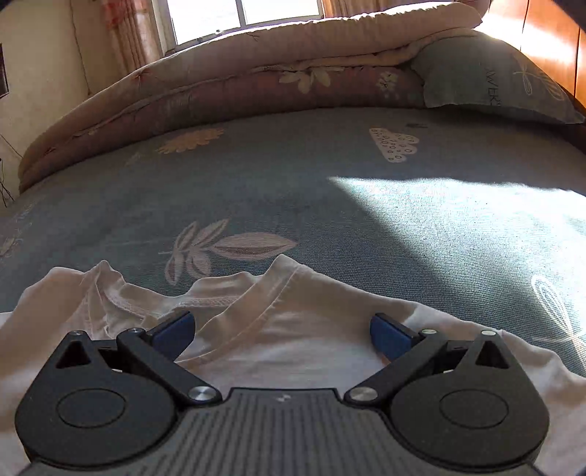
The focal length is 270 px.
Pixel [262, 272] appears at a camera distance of 18.8 cm.
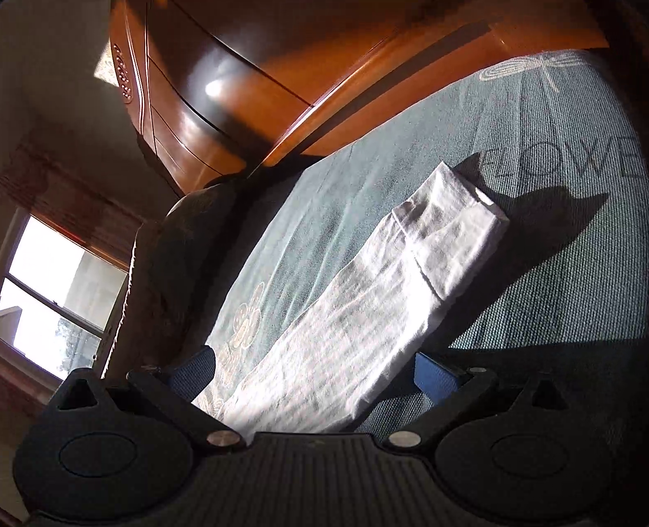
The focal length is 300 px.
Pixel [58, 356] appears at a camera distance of 189.8 cm.
